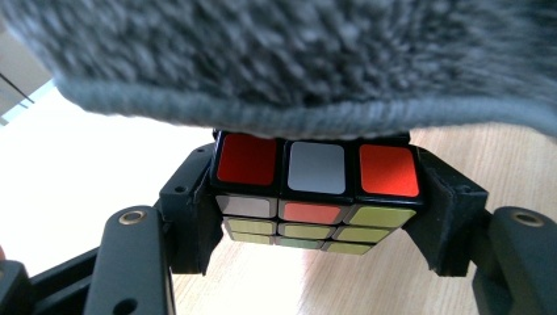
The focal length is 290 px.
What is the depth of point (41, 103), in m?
0.411
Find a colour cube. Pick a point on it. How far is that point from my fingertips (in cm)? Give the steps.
Where the fingertips would meet: at (304, 173), depth ≈ 11.2 cm
Colour cube: at (311, 194), depth ≈ 7.9 cm
Forward = object depth - fingertip depth = 7.9 - 11.2 = -3.3 cm
Right of the fingertips ≈ -0.1 cm
Down from the fingertips ≈ 0.4 cm
Straight-line distance = sqrt(forward^2 + right^2 + down^2) = sqrt((-3.3)^2 + (-0.1)^2 + 0.4^2) = 3.3 cm
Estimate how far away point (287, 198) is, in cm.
8.0
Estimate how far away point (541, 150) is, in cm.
17.0
